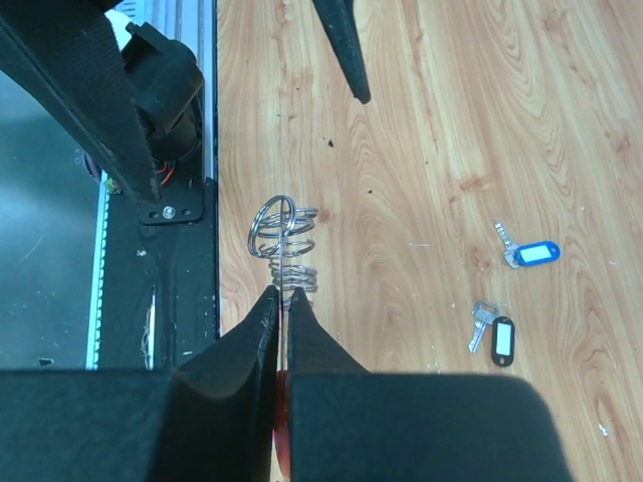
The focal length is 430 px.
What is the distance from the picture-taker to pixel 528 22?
55.7 cm

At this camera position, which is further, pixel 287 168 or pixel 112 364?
pixel 287 168

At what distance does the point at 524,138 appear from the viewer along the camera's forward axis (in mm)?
504

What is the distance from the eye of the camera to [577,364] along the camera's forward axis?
16.73 inches

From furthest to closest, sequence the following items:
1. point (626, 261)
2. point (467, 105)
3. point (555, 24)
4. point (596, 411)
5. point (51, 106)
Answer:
1. point (555, 24)
2. point (467, 105)
3. point (626, 261)
4. point (596, 411)
5. point (51, 106)

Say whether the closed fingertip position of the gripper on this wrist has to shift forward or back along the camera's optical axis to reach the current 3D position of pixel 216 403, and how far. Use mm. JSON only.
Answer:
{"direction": "back", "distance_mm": 106}

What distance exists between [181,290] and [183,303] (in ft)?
0.05

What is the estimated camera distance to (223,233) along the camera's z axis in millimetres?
463

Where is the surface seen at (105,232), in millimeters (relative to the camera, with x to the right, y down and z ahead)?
(-234, -9, 457)

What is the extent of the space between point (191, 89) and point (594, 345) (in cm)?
45.6

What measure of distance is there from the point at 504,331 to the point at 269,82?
385 mm

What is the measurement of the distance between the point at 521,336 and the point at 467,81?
0.995ft

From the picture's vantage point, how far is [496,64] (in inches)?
21.09

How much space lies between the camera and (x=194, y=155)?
0.48 m

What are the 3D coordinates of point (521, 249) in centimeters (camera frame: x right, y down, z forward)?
(20.7, 0.9, 45.6)

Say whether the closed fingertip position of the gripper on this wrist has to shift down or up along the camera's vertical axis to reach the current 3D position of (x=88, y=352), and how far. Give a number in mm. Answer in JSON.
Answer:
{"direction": "down", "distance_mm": 93}

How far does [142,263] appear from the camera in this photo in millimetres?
447

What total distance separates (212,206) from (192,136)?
79mm

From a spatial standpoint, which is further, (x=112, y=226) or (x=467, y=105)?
(x=467, y=105)

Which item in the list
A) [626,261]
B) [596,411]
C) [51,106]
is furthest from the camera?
[626,261]

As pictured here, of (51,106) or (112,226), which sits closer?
(51,106)

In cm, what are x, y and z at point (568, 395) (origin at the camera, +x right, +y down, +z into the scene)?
(23.2, 14.6, 41.6)

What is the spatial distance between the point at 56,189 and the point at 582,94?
623 millimetres

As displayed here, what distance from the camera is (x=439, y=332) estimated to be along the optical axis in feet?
1.42

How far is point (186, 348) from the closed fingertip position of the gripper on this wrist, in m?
0.31

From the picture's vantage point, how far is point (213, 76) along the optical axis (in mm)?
526

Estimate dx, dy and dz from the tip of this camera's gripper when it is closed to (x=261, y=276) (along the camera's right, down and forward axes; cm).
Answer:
(-5.0, 1.8, 29.9)
